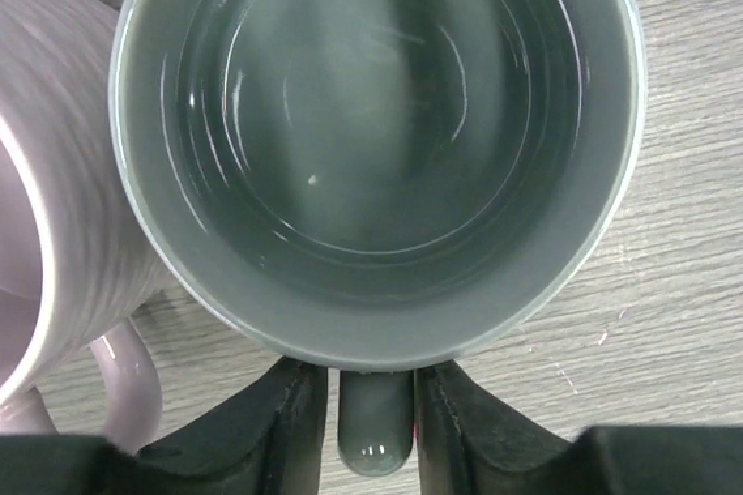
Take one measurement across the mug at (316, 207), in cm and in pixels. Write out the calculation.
True span ≈ 8.4 cm
Endpoints: (133, 207), (615, 207)
Span in pixels = 615 − 133 = 482 px
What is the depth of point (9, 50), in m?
0.102
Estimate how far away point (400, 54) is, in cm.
16.6
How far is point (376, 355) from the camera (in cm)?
10.9
